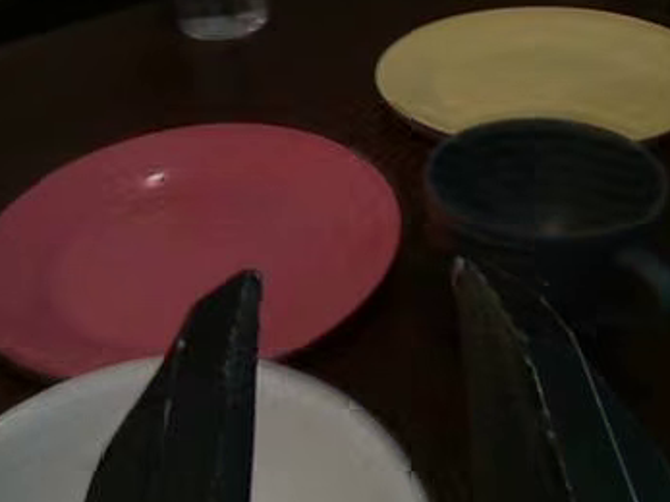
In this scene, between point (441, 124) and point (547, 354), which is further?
point (441, 124)

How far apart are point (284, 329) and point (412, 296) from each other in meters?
0.061

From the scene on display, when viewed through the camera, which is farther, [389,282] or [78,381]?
[389,282]

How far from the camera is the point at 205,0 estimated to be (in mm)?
584

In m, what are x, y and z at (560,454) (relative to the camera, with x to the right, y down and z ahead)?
(0.020, 0.018, 0.073)

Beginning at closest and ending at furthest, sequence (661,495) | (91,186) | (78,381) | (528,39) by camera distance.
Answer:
(661,495)
(78,381)
(91,186)
(528,39)

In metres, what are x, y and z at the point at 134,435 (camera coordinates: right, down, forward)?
(-0.019, 0.018, 0.076)

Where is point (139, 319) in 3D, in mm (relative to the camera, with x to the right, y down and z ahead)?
(-85, 30, 343)

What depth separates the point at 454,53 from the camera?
21.32 inches

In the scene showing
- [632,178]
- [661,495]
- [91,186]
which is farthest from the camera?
[91,186]

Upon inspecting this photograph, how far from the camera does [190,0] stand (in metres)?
0.587

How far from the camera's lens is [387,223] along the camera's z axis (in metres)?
0.369

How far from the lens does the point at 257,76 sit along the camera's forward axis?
0.546 meters

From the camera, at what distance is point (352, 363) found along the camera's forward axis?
1.033ft

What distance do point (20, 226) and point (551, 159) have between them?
10.13 inches

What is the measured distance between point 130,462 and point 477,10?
0.605m

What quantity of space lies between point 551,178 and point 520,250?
7.1 cm

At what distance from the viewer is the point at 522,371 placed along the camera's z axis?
0.273 feet

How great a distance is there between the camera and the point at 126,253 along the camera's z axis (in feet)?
1.255

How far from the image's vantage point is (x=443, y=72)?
52.1 cm

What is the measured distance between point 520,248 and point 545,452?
21.0 centimetres

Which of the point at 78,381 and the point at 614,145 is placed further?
the point at 614,145
